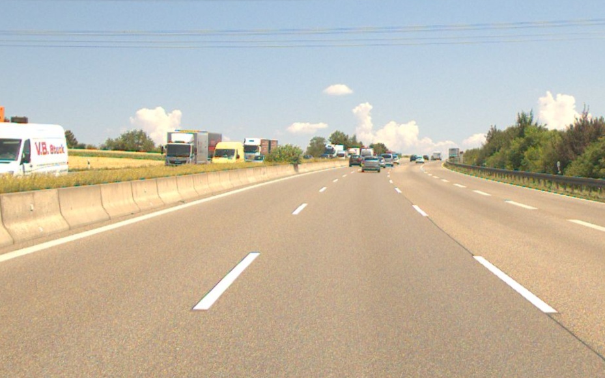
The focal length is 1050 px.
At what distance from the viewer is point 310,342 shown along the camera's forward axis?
8843mm

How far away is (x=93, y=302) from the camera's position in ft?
37.0

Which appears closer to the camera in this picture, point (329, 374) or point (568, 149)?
point (329, 374)

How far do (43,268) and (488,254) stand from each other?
7.08 metres

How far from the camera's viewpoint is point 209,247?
18086 mm

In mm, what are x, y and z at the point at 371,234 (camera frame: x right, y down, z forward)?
(1398, 882, 21289)

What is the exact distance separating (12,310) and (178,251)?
6687 millimetres

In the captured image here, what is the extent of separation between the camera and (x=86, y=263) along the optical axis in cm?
1530

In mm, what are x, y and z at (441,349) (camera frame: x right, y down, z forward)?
(1138, 1246, 8574)

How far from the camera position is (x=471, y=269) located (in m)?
14.7

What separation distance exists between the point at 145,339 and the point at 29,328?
1398mm

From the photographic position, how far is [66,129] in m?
40.6

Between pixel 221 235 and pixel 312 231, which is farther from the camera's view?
pixel 312 231

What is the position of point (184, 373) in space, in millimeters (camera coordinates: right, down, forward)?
(-835, 1253, 7597)

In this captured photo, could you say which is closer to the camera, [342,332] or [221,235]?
[342,332]

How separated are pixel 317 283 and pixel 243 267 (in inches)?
84.5

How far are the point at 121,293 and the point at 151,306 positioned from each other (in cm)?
114

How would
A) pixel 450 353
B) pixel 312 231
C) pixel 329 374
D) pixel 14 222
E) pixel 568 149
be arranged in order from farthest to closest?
1. pixel 568 149
2. pixel 312 231
3. pixel 14 222
4. pixel 450 353
5. pixel 329 374

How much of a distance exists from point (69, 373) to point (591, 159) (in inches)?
2033

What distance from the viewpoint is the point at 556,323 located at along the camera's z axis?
997cm

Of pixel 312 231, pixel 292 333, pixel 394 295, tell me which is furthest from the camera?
pixel 312 231

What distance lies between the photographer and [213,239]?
1975cm

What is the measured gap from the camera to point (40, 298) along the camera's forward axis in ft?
37.7
